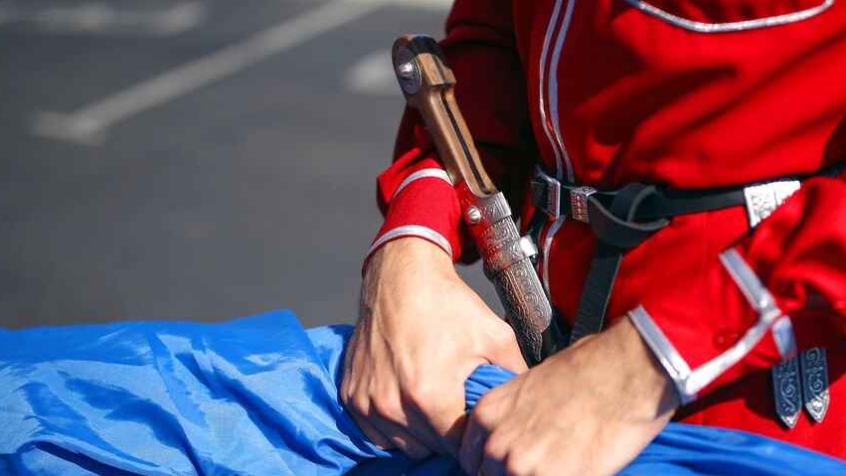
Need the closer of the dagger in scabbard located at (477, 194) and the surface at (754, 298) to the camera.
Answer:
the surface at (754, 298)
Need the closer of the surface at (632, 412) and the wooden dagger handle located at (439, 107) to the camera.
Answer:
the surface at (632, 412)
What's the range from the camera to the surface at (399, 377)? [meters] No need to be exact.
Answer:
0.74 meters
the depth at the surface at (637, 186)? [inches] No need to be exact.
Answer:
29 inches
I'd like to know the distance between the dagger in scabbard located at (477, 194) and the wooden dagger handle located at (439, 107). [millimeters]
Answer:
55 millimeters
